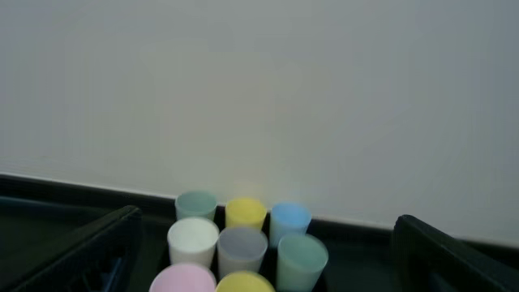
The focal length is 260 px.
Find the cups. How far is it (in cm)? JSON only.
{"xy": [240, 246], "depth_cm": 43.7}
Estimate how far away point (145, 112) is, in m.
0.505
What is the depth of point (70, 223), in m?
0.523
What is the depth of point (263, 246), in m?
0.418
